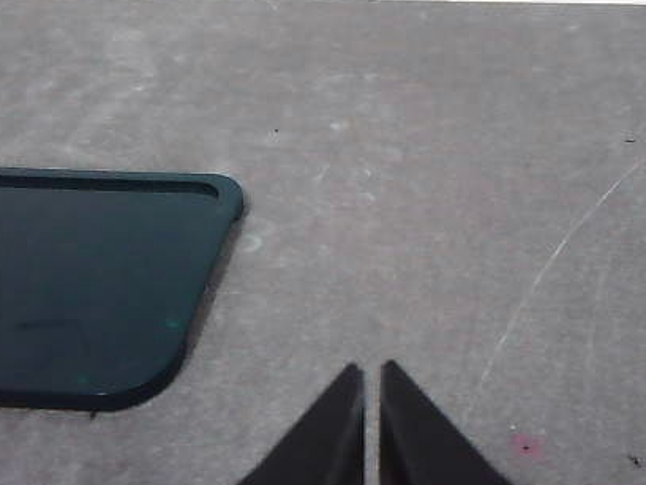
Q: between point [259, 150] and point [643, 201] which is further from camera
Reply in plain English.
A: My answer is point [259, 150].
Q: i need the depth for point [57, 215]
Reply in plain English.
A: Somewhere near 37.8 cm.
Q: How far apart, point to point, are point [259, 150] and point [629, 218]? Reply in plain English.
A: Roughly 21.7 cm in a straight line.
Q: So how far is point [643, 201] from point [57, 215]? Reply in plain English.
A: Somewhere around 31.2 cm.
